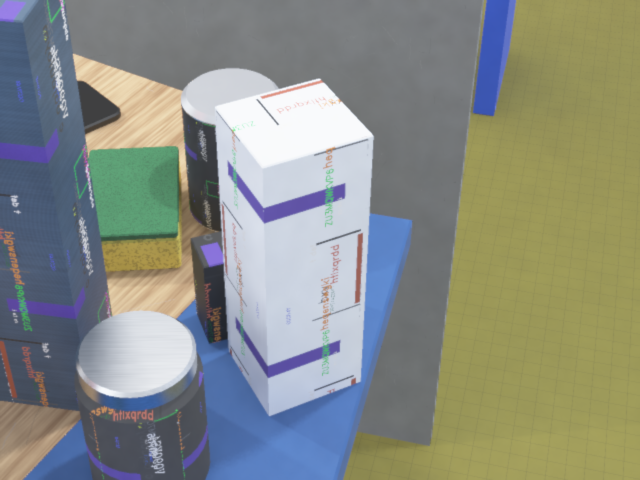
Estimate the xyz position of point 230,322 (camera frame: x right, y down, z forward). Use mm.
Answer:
(-60, 55, 757)

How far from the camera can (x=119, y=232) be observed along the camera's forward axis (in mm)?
822

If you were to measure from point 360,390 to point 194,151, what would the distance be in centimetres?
22.0

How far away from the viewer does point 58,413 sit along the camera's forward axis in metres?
0.74

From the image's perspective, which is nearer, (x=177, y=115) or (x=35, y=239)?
(x=35, y=239)

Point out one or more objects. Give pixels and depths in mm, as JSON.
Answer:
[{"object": "jar", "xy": [142, 399], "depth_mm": 613}, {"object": "box", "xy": [294, 240], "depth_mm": 651}]

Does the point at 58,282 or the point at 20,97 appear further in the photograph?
the point at 58,282

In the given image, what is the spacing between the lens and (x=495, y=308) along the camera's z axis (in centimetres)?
177.1

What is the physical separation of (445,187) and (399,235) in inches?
15.82

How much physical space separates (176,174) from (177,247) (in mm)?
71

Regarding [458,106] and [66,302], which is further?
[458,106]

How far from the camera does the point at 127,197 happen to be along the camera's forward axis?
85.3cm

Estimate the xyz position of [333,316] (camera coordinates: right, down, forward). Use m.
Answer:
(0.008, 0.048, 0.708)

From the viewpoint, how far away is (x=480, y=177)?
2029 mm

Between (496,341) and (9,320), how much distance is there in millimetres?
1128

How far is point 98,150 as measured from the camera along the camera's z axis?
89.8 cm

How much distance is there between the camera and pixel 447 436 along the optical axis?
5.165ft

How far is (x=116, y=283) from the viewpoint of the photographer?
2.736 feet
